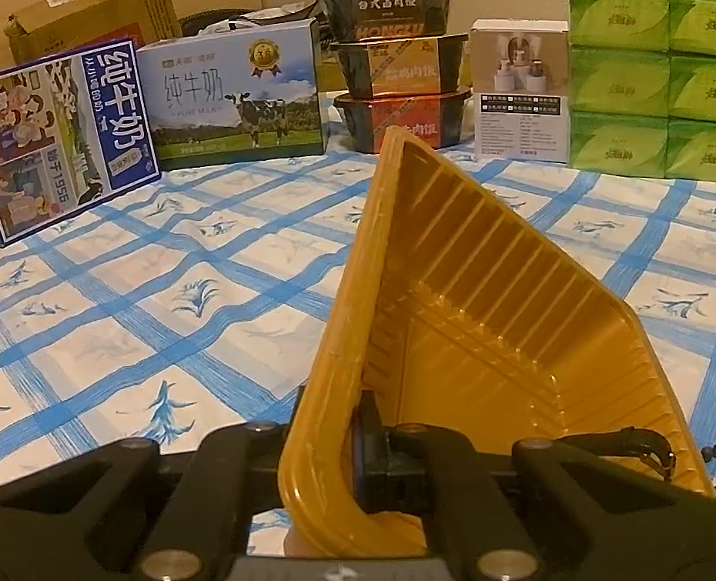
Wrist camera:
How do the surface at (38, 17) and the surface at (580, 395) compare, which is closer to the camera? The surface at (580, 395) is nearer.
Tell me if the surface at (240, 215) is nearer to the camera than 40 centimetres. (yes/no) no
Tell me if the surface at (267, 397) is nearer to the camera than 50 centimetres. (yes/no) yes
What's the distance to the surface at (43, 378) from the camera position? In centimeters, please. I'd estimate 39.4 centimetres.
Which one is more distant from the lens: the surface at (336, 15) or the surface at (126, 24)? I'd go with the surface at (126, 24).
